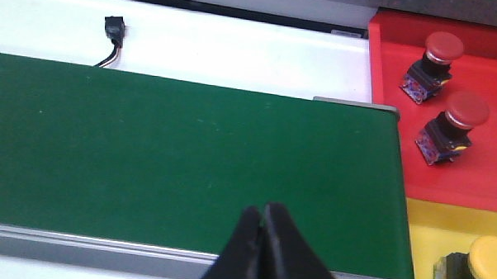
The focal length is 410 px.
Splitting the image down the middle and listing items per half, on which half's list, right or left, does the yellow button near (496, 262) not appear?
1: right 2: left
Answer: 2
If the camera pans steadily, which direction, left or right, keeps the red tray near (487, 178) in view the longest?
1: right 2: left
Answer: 1
